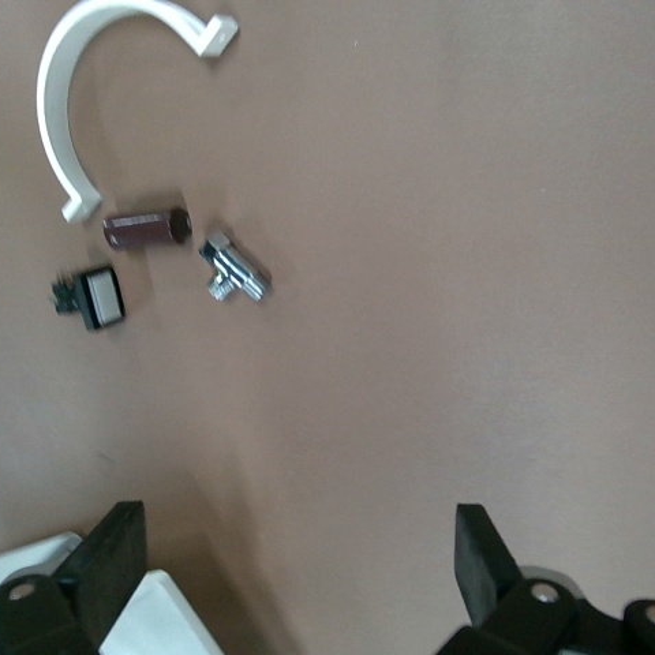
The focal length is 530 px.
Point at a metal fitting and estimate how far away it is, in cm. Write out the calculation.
Location: (236, 273)
Edges: (201, 247), (254, 301)
Size in pixels = √((254 − 201)² + (301 − 247)²) = 76 px
Physical size ≈ 5.6 cm
Distance from the camera = focal length × physical size ÷ size in pixels = 530 × 5.6 ÷ 76 = 39.1 cm
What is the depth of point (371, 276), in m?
0.392
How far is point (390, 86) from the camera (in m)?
0.345
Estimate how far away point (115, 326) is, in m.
0.470
